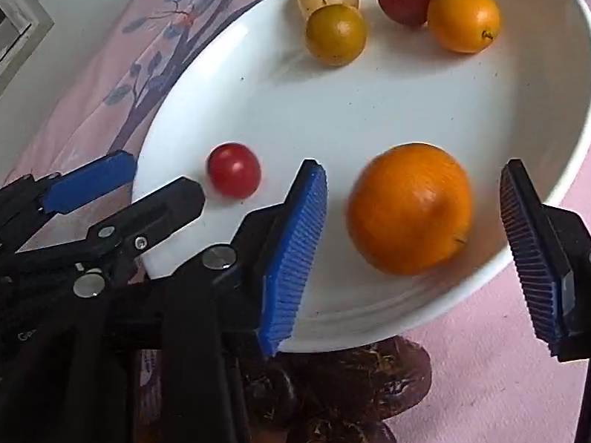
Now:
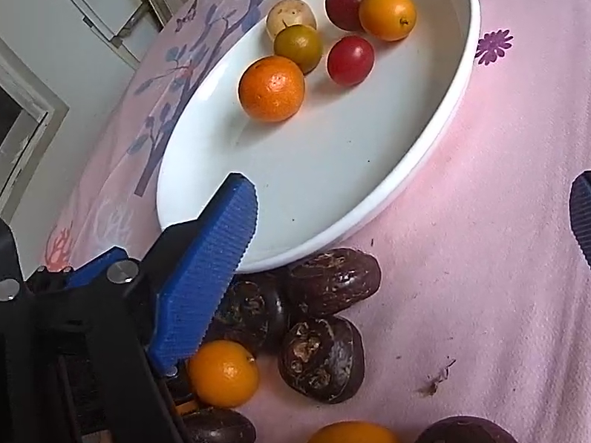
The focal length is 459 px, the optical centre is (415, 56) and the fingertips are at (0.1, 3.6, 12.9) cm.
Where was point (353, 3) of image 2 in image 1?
out of view
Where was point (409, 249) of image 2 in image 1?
[469, 342]
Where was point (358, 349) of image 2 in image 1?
out of view
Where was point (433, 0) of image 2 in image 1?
[522, 12]
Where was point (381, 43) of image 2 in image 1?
[447, 52]
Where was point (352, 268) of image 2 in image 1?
[405, 376]
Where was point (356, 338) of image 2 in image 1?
out of view
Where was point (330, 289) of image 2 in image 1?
[376, 402]
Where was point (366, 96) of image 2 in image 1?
[424, 114]
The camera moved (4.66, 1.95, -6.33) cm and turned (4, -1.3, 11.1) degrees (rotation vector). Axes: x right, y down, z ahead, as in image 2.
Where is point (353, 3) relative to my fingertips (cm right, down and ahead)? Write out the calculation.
Match in image 1: out of view, so can't triangulate
Depth by eye ~ 32.2 cm
Right of the camera = (x - centre x) * depth / focal length = (353 - 415) * 32.2 / 459 = -4.3 cm
Down from the camera = (y - centre y) * depth / focal length = (3 - 56) * 32.2 / 459 = -3.7 cm
Offset = (right, down, depth) - fingertips = (-4.3, -3.7, 32.2) - (0.1, 3.6, 12.9) = (-4.4, -7.3, 19.3) cm
If I closed now, would that point be between the fingertips? no
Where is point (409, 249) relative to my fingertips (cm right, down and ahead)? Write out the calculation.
Match in image 1: (469, 342)
Lens distortion: too large to triangulate
Depth by eye ~ 20.0 cm
Right of the camera ~ -0.3 cm
Down from the camera ~ 9.0 cm
Offset = (right, down, depth) - fingertips = (-0.3, 9.0, 20.0) - (0.1, 3.6, 12.9) = (-0.4, 5.4, 7.1) cm
If I closed now, would that point be between the fingertips? no
